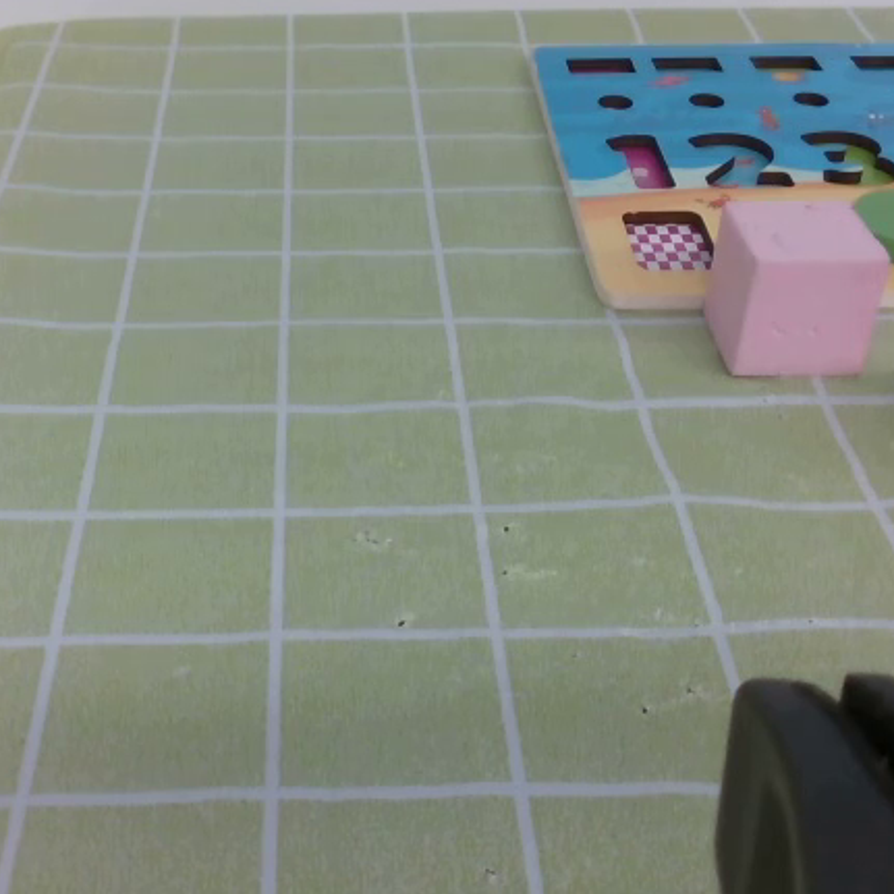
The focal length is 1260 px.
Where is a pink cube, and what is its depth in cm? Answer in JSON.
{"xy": [799, 272], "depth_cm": 32.9}
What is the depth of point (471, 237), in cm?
40.7
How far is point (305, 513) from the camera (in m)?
0.305
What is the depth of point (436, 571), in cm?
29.1
